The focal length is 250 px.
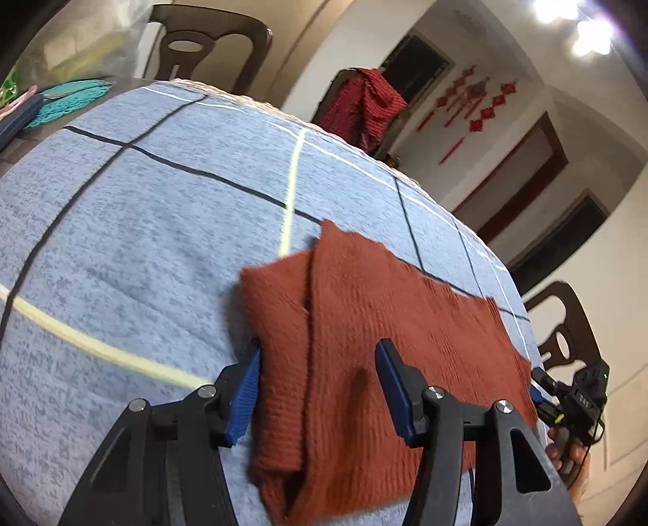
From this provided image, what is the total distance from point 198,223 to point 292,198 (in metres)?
0.10

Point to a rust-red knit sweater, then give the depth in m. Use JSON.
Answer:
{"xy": [405, 344], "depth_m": 0.157}

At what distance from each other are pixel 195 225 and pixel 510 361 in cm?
38.0

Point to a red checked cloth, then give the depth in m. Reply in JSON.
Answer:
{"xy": [364, 105], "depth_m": 0.825}

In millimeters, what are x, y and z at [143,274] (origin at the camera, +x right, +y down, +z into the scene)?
(-93, -2, 107)

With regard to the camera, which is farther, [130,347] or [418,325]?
[418,325]

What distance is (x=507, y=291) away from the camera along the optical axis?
1.500 feet

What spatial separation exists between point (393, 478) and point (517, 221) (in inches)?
125.87

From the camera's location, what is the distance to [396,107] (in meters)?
0.86

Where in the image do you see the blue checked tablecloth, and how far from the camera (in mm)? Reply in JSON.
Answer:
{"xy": [141, 251], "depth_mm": 113}

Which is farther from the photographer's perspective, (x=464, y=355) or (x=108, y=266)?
(x=464, y=355)

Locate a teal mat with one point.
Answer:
(69, 97)

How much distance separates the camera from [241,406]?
78 millimetres

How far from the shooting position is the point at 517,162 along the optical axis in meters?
1.92

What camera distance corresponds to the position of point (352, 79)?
77.4 cm

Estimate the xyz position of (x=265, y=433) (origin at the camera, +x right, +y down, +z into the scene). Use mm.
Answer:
(-24, 67, 91)

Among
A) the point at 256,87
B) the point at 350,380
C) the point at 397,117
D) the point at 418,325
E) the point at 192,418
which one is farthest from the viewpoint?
the point at 397,117

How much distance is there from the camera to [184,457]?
0.149 ft

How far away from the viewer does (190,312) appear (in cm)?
11.3

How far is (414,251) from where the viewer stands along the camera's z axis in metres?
0.29

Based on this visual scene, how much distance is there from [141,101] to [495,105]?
112.49 inches
